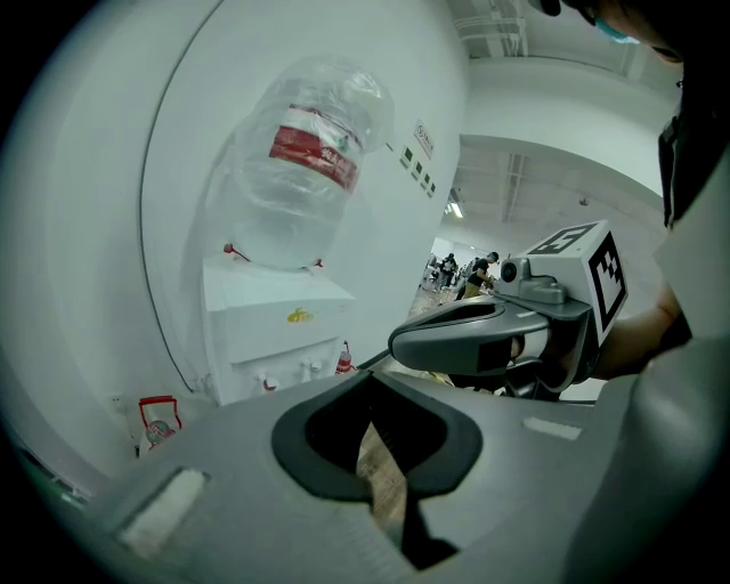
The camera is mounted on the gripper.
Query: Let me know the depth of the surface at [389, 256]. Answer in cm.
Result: 97.1 cm
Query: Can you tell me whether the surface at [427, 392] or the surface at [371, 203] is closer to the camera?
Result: the surface at [427, 392]
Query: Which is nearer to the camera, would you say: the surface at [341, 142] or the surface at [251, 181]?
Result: the surface at [251, 181]
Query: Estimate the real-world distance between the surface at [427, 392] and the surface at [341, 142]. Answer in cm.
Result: 35.0 cm
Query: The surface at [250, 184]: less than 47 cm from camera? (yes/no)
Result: yes
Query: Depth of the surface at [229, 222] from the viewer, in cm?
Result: 23.5 cm
